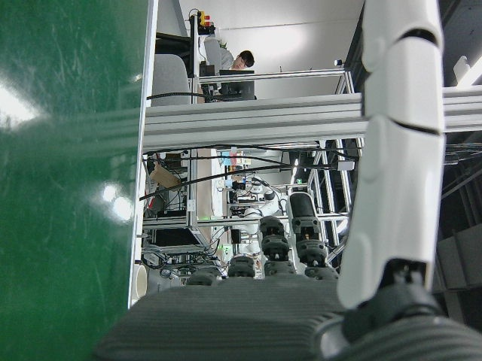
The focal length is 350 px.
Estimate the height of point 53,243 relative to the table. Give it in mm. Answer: 0 mm
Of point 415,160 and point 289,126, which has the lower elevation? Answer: Point 415,160
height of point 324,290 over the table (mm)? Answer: 126 mm
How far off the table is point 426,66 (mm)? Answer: 141 mm
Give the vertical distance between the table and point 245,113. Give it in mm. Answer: 107 mm
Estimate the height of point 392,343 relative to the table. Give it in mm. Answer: 130 mm
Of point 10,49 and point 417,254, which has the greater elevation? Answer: Point 417,254
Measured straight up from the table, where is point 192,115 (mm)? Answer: 35 mm
